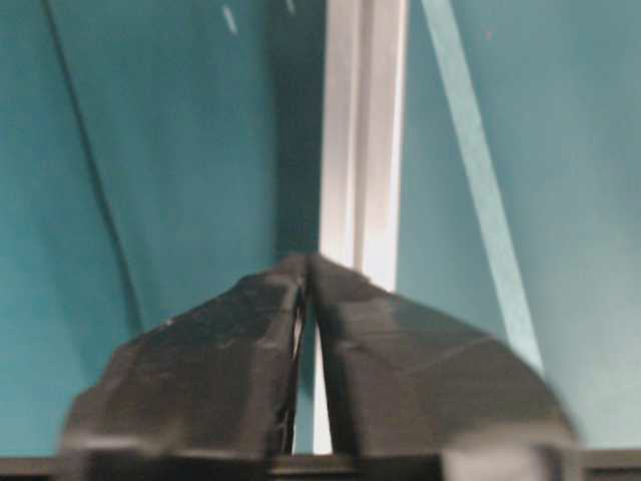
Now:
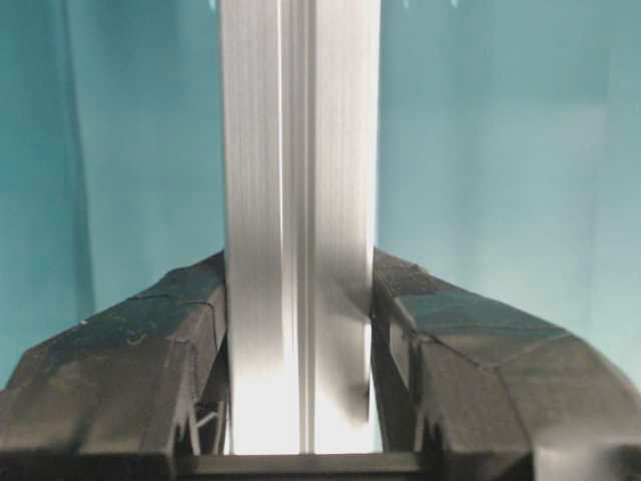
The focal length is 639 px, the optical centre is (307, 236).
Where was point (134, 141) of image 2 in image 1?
[199, 289]
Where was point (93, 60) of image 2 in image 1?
[134, 203]
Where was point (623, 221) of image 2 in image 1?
out of view
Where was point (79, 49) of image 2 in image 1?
[116, 194]
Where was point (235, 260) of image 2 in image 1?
moved
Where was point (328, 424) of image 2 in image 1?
out of view
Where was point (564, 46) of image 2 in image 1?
out of view
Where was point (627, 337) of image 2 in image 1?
out of view
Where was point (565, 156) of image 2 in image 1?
out of view
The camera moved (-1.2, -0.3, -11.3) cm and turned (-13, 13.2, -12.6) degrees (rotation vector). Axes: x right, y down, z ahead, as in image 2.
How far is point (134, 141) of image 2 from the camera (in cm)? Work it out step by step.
In image 1: (199, 289)
Lens distortion: small
Corrected for the turn = (199, 289) rotated by (13, -13.2, 12.6) degrees = (44, 98)
Disparity in x = 44 − 134 = -90 px
Pixels from centre = 44 − 307 = -263 px
Depth = (focal length × move right − pixels from centre × move ahead) / disparity = (639 × (-1.2) − (-263) × (-11.3)) / (-90) = (-766.8 − 2971.9) / (-90) = -3738.7 / (-90) = 41.5 cm
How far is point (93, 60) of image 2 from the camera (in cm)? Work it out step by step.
In image 1: (134, 203)
Lens distortion: small
Corrected for the turn = (134, 203) rotated by (13, -13.2, 12.6) degrees = (-19, -18)
Disparity in x = -19 − 93 = -112 px
Pixels from centre = -19 − 307 = -326 px
Depth = (focal length × move right − pixels from centre × move ahead) / disparity = (639 × (-1.2) − (-326) × (-11.3)) / (-112) = (-766.8 − 3683.8) / (-112) = -4450.6 / (-112) = 39.7 cm
